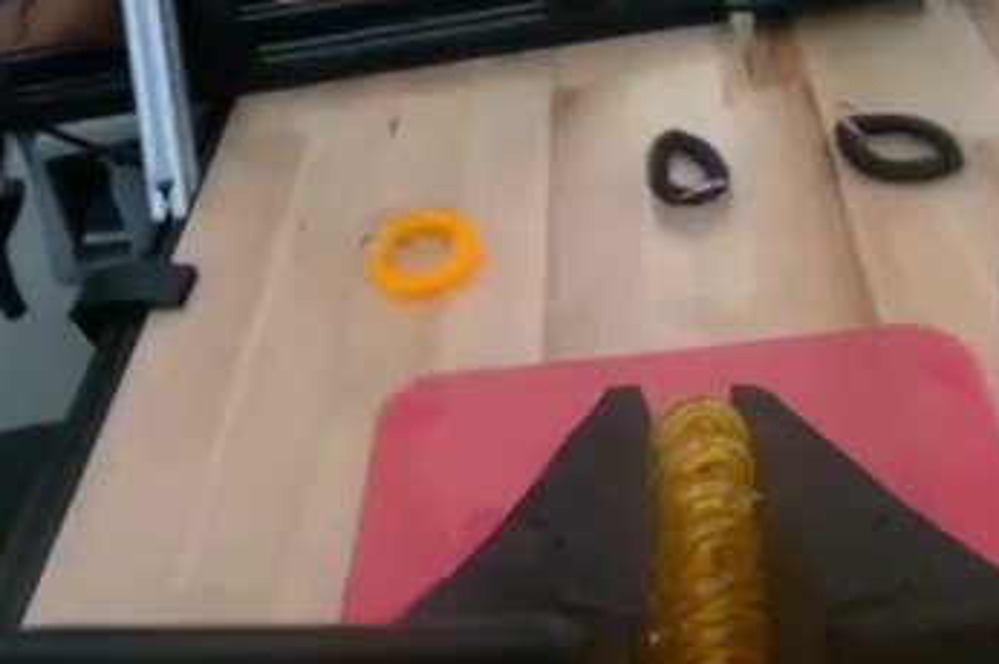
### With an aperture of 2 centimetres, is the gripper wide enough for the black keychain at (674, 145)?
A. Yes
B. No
B.

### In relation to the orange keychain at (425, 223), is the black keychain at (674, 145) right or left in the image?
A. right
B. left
A.

